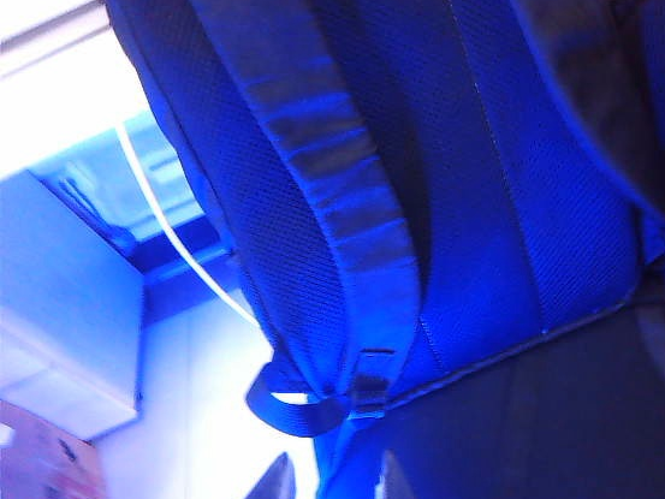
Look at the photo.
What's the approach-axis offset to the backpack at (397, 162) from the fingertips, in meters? 0.288 meters more.
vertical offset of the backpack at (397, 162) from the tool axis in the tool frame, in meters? The gripper should go 0.067 meters down.
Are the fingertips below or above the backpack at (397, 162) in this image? In the image, the fingertips are below the backpack at (397, 162).
